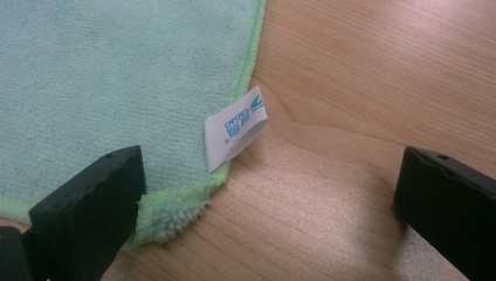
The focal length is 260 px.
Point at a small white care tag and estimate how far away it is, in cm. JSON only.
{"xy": [234, 125], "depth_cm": 9.2}
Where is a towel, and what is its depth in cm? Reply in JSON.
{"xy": [123, 68], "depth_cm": 12.4}
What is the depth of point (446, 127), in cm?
11.0
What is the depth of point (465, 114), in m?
0.11
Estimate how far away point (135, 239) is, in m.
0.09
